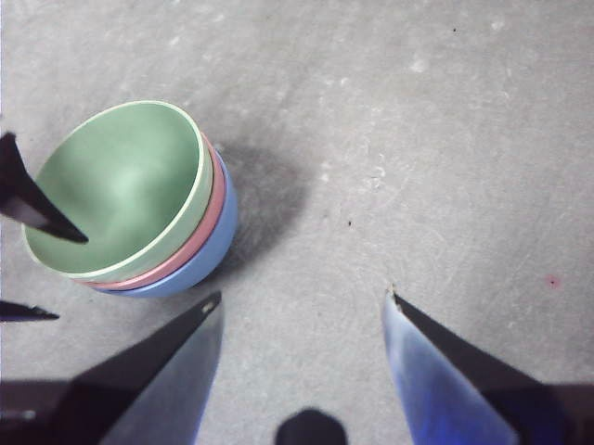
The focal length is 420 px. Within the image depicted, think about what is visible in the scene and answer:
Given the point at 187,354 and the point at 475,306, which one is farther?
the point at 475,306

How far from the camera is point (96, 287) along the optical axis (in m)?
0.295

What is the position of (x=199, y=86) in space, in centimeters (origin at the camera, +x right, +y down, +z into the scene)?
(-12.4, -15.9, 49.5)

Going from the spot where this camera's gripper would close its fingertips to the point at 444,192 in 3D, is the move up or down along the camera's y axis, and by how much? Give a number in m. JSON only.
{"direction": "up", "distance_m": 0.050}

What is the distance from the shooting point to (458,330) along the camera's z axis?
1.004ft

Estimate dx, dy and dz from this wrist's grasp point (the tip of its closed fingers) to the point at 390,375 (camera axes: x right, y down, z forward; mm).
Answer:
(62, 87, 171)

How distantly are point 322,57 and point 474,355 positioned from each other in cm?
43.1

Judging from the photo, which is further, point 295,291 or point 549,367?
point 295,291

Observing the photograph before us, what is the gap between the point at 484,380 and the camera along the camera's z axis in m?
0.081

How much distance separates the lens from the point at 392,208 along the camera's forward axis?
1.189 feet

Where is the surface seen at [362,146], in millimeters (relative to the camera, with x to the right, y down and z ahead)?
(55, -71, 398)

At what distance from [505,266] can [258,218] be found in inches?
8.32

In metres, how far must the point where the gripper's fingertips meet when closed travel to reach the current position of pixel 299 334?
0.210

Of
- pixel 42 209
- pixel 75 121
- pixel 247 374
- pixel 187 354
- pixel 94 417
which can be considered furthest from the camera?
pixel 75 121

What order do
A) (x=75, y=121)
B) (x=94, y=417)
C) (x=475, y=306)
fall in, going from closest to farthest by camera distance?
1. (x=94, y=417)
2. (x=475, y=306)
3. (x=75, y=121)

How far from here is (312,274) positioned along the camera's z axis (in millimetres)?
353

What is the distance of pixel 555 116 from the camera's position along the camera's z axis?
14.21 inches

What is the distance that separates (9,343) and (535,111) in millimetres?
529

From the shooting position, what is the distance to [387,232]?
1.158 feet

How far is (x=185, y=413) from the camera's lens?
0.322 ft

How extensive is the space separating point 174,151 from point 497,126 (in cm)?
28.5

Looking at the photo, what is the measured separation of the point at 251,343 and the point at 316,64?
0.305m

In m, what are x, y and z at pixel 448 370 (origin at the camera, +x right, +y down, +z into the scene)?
(0.030, 0.031, 0.087)

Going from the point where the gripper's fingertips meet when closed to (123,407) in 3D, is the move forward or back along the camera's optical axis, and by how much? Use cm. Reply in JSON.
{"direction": "back", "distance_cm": 6.3}

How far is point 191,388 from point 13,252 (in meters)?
0.450

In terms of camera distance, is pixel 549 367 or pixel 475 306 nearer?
pixel 549 367

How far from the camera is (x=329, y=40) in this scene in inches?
18.68
